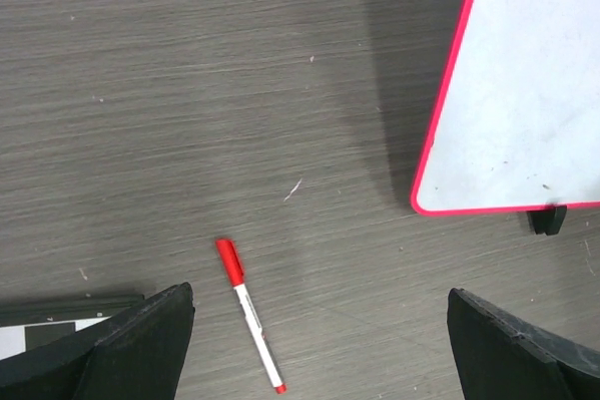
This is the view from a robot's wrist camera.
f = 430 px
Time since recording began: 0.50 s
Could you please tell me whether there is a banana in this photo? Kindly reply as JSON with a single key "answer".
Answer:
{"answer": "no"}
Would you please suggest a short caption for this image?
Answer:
Robot gripper above a wood-grain surface
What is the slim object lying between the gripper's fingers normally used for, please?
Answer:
Writing or drawing
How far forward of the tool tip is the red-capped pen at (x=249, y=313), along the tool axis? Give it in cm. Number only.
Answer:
10.8
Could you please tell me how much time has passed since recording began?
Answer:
The time since recording began is 0.50 s.
